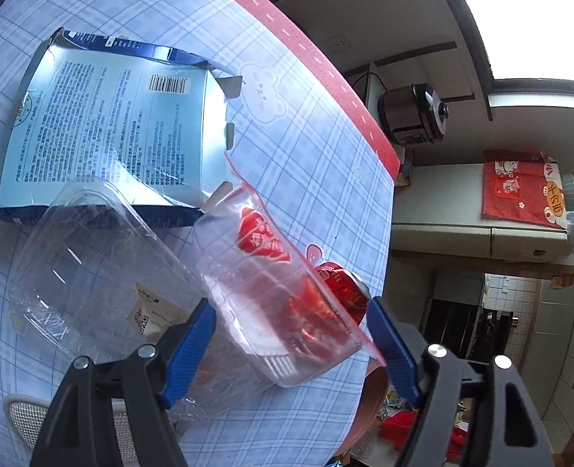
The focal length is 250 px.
<question>depth from camera for the spot at pixel x=165, y=266</question>
<answer>About 12.1 centimeters</answer>
<question>The spot at pixel x=427, y=191 or the spot at pixel x=262, y=156, farther from camera?</question>
<answer>The spot at pixel x=427, y=191</answer>
<question>Compare the depth of the spot at pixel x=435, y=200 and the spot at pixel x=340, y=37. Which is farther?</question>
<answer>The spot at pixel x=435, y=200</answer>
<question>what depth is the spot at pixel x=453, y=256 at</question>
<answer>About 156.5 centimeters</answer>
<question>What is the direct line distance between the spot at pixel x=262, y=156 and the spot at pixel x=340, y=37?</question>
<answer>About 111.1 centimeters</answer>
